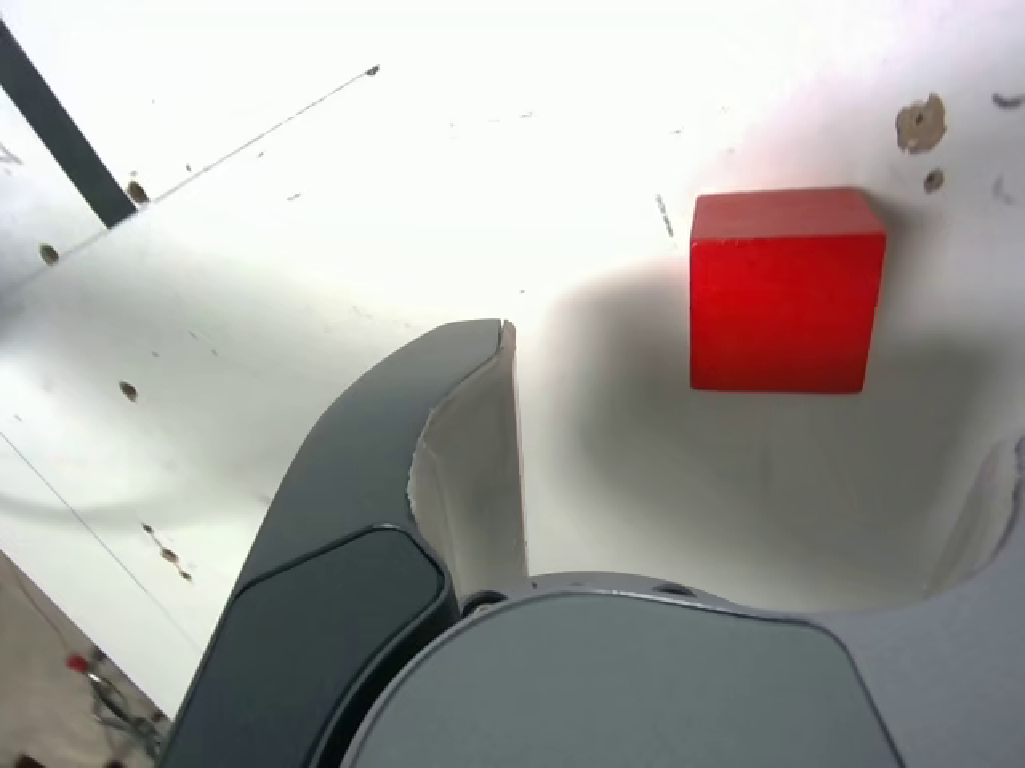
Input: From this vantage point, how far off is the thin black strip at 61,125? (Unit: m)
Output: 0.225 m
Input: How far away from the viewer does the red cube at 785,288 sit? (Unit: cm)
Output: 14.1 cm
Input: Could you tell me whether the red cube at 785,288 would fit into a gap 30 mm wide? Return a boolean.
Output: false
